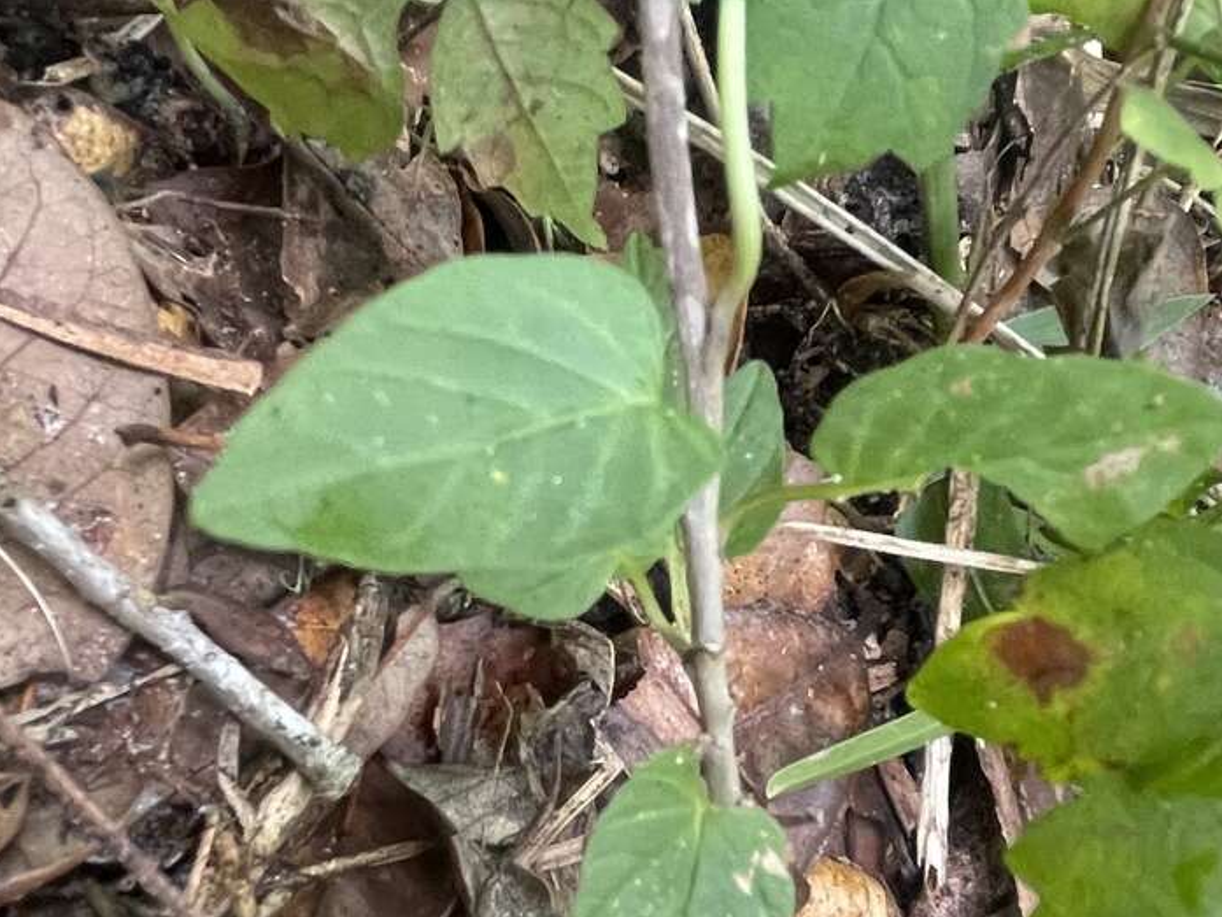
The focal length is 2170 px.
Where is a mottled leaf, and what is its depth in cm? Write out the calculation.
Pixel: (474, 437)
Endpoints: (209, 472), (703, 426)
Size in pixels = sqrt((703 - 209)^2 + (472 - 426)^2) = 496 px
Actual size ≈ 4.0 cm
Depth = focal length * actual size / size in pixels = 2170 * 4.0 / 496 = 17.5 cm
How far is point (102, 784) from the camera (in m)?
0.243
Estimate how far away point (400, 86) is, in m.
0.251
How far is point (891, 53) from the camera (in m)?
0.212
